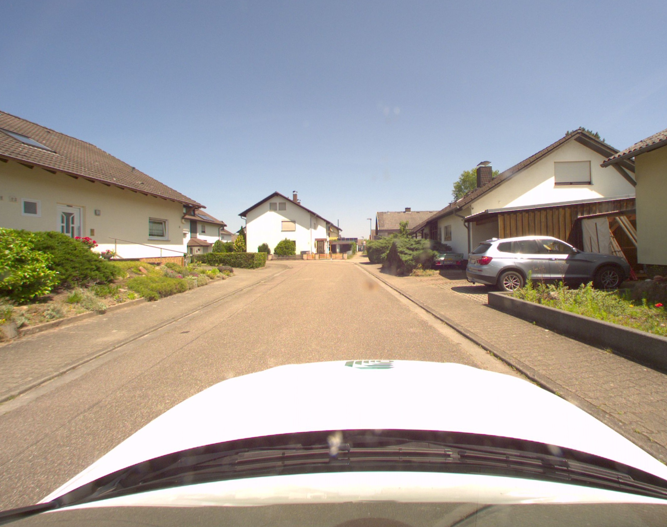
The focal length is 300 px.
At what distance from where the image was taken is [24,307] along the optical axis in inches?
275

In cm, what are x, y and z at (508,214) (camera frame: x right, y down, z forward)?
(708, -193, 1136)

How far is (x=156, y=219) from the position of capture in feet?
54.6

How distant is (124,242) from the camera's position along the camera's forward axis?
1466 centimetres

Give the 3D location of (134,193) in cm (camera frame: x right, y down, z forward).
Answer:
(-921, -329, 1505)

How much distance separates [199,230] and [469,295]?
51.8m

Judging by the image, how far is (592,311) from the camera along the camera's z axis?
15.9ft

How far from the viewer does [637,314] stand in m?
4.88

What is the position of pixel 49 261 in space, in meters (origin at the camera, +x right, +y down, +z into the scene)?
(-6.93, -0.07, 8.27)

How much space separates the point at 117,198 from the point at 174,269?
152 inches

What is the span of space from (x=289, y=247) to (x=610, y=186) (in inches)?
1321

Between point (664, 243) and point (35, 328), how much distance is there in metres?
14.7

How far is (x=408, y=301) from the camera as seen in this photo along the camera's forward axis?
28.1ft

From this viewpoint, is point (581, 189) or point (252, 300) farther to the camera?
point (581, 189)

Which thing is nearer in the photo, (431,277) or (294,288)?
(294,288)

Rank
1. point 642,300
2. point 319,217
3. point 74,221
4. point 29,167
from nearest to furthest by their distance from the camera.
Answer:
1. point 642,300
2. point 29,167
3. point 74,221
4. point 319,217

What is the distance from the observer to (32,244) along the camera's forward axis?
312 inches

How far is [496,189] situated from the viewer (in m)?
14.4

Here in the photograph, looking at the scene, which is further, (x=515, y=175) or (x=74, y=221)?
(x=515, y=175)

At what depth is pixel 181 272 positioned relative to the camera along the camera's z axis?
1412 centimetres

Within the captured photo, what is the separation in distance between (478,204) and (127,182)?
16687 millimetres

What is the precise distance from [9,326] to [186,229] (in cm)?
1722

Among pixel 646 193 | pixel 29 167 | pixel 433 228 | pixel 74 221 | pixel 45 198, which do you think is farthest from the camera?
pixel 433 228
